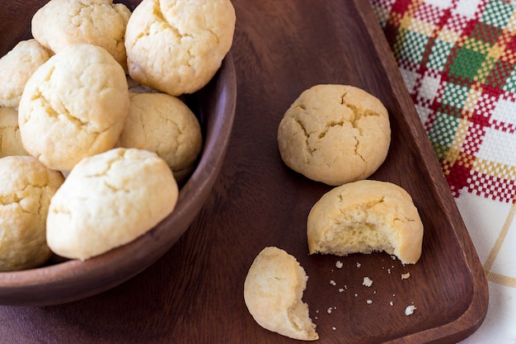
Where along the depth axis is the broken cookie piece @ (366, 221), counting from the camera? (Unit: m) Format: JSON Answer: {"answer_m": 0.383}
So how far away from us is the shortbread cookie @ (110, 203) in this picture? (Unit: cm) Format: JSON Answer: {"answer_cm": 31.0}
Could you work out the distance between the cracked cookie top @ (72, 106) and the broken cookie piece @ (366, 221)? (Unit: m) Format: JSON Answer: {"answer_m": 0.133}
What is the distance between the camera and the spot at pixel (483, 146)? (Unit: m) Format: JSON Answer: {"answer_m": 0.431}
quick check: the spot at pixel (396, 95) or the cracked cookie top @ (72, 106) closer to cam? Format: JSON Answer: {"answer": "cracked cookie top @ (72, 106)"}
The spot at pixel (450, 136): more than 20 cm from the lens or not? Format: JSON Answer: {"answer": true}
